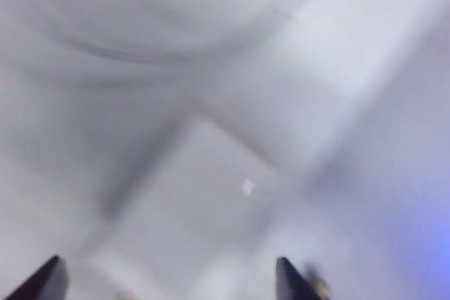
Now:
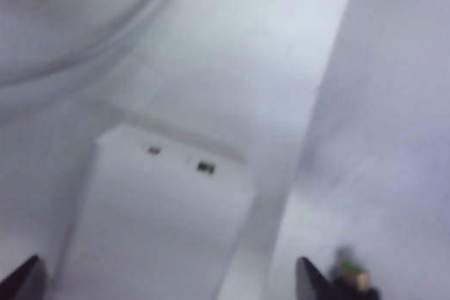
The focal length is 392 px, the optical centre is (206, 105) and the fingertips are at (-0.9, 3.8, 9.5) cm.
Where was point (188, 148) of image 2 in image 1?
[239, 140]
